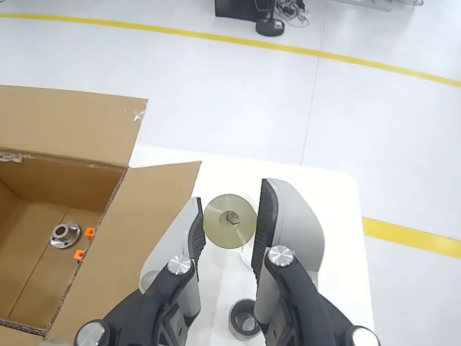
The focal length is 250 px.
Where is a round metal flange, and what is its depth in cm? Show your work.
Location: (64, 235)
Endpoints: (65, 222), (65, 248)
Size in pixels = 248 − 222 = 26 px
Physical size ≈ 4.8 cm
Depth = focal length × physical size ÷ size in pixels = 250 × 4.8 ÷ 26 = 46.2 cm
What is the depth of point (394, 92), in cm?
175.3
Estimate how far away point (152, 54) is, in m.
1.916
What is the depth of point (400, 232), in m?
1.157
